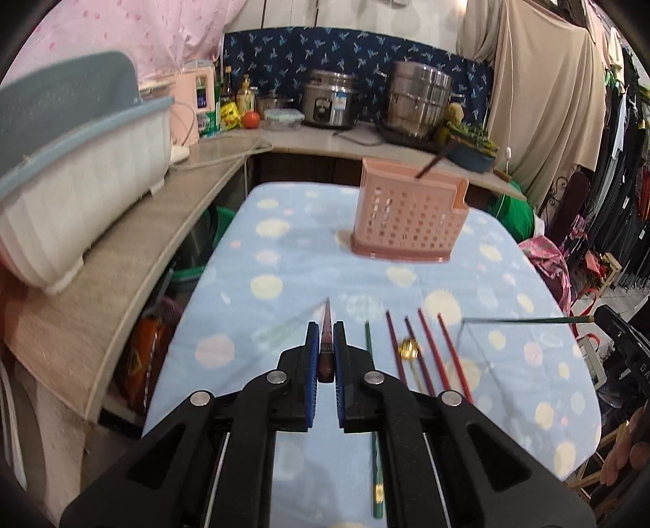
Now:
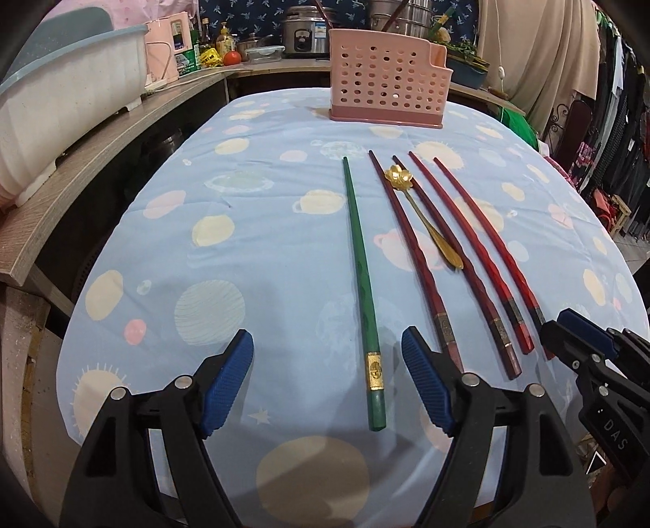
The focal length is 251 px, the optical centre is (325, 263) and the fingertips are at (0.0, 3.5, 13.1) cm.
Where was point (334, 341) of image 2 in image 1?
[357, 476]
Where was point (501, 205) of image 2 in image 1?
[482, 360]
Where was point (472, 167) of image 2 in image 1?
[467, 317]
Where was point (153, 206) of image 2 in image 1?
[204, 349]
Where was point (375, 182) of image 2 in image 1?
[389, 350]
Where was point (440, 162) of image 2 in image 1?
[442, 319]
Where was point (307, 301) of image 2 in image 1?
[341, 455]
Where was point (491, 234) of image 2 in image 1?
[467, 394]
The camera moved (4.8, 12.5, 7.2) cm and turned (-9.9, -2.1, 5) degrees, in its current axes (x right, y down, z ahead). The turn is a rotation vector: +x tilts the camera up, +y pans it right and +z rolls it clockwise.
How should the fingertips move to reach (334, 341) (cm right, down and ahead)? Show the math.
Match in image 1: (357, 476)
Lens distortion: too large to triangulate
Depth by eye ≈ 12.9 cm
Right of the camera = (x - centre x) × depth / focal length = (334 - 325) × 12.9 / 251 = 0.5 cm
Down from the camera = (y - centre y) × depth / focal length = (341 - 263) × 12.9 / 251 = 4.0 cm
From the fingertips = (right, down, depth) - fingertips = (0.5, 4.0, 12.9) - (0.0, 3.5, 13.1) = (0.5, 0.5, -0.2) cm
Would the fingertips close on that exact spot? yes
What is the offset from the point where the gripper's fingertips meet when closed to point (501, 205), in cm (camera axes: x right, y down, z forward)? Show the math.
Match in image 1: (482, 360)
Lens distortion: too large to triangulate
Depth by eye ≈ 21.0 cm
Right of the camera ≈ 18.4 cm
Down from the camera ≈ -6.1 cm
From the fingertips = (right, down, depth) - fingertips = (18.4, -6.1, 21.0) - (0.0, 3.5, 13.1) = (18.4, -9.6, 7.9) cm
Would the fingertips close on that exact spot? no
